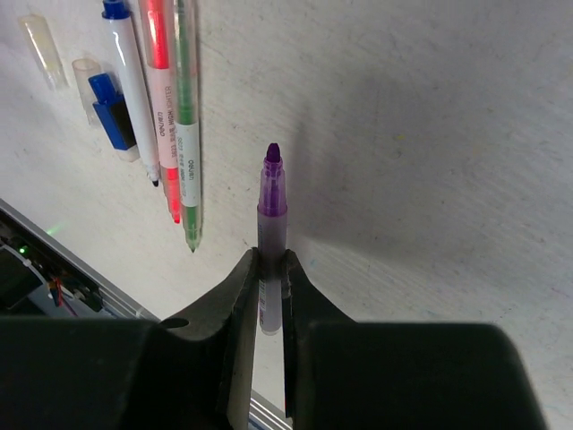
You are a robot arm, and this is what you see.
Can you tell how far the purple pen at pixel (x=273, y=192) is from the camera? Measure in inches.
4.6
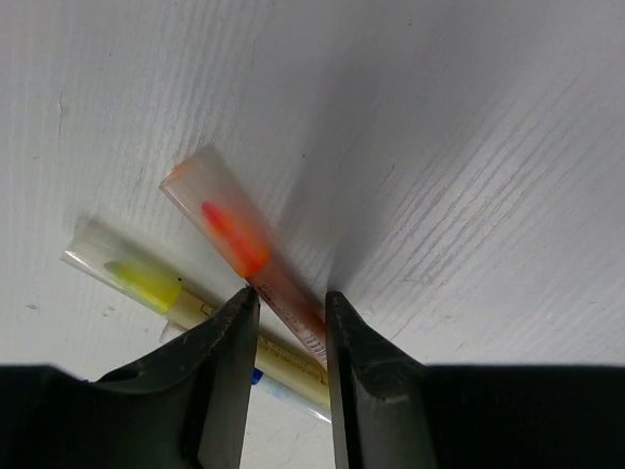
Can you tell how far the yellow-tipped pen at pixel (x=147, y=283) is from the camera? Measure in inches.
5.6
